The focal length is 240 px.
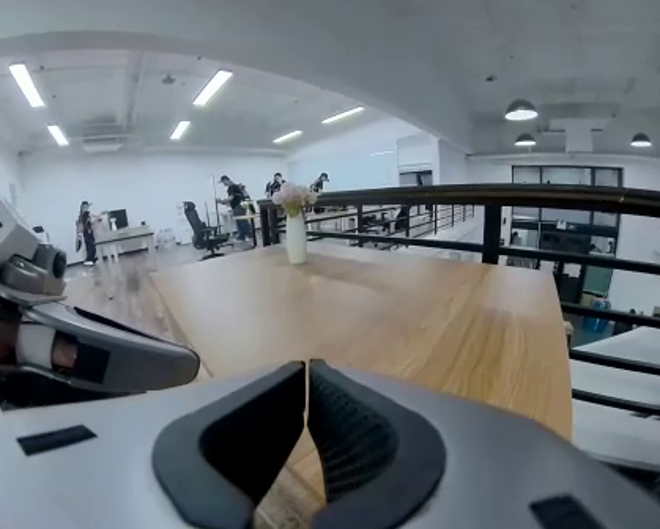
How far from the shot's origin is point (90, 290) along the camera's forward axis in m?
2.616

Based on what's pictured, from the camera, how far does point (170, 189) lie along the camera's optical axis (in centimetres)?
482.8

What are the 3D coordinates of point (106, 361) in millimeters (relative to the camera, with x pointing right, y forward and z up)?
(-111, 87, -52)

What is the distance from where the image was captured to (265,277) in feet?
2.375

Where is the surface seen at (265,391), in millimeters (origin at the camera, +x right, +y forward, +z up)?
(-23, 81, -47)

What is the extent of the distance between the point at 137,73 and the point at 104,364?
4737 mm

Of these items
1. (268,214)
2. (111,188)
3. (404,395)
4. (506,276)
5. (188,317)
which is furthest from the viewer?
(111,188)

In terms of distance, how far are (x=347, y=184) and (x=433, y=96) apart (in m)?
2.617

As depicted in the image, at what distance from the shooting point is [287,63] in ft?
5.230

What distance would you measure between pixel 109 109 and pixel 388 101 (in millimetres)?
5191

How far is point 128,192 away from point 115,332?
640.3cm

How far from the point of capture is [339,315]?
477 mm

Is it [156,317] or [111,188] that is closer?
[156,317]

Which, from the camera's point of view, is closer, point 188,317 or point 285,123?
point 188,317

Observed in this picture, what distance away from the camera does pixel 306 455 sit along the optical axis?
20.0 centimetres

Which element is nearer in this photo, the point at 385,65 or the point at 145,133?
the point at 385,65

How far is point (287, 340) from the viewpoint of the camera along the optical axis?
15.66 inches

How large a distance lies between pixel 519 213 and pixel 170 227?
8.680m

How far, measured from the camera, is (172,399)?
0.061 meters

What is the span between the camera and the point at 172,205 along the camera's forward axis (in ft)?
16.018

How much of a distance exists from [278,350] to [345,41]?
281.9 cm

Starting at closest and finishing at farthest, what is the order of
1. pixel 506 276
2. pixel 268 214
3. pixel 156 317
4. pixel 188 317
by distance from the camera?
pixel 188 317
pixel 506 276
pixel 268 214
pixel 156 317

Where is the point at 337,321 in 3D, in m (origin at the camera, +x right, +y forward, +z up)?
(0.016, 0.452, -0.110)
